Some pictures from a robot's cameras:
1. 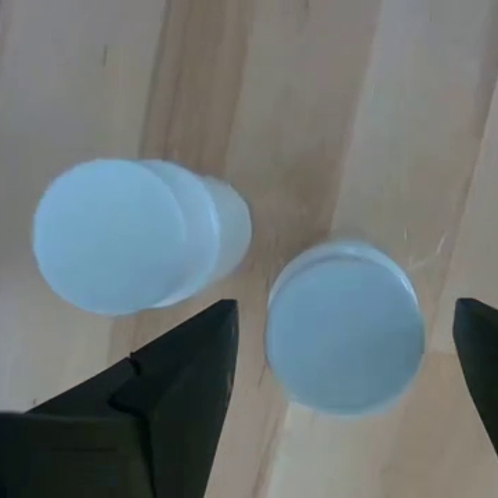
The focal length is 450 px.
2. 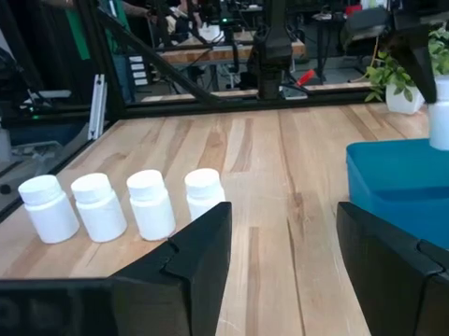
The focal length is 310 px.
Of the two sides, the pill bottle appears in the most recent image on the left.
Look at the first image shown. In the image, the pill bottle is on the right.
